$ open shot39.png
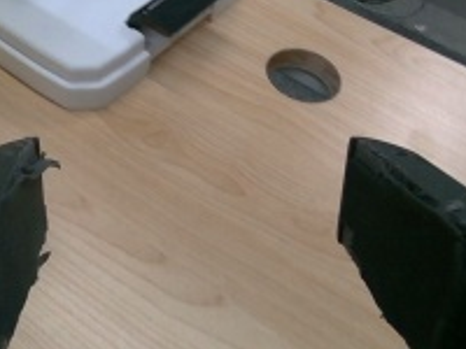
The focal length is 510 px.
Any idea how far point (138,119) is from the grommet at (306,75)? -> 11.8 centimeters
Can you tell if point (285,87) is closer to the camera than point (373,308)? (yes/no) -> No
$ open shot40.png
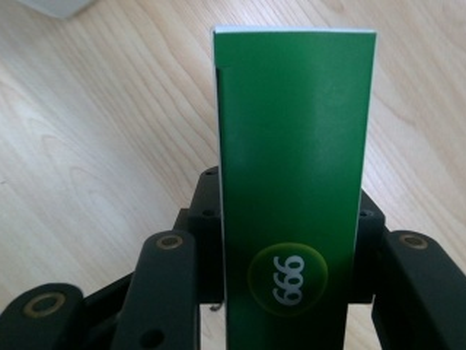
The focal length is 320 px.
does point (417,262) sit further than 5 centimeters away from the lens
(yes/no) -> Yes
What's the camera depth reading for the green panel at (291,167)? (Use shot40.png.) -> 6.6 centimeters
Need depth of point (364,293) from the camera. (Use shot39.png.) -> 25.8 centimeters
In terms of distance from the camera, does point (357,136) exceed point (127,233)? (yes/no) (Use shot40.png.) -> No
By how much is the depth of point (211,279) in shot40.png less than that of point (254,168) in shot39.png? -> 20.3 centimeters
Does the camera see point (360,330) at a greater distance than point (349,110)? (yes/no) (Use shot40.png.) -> Yes
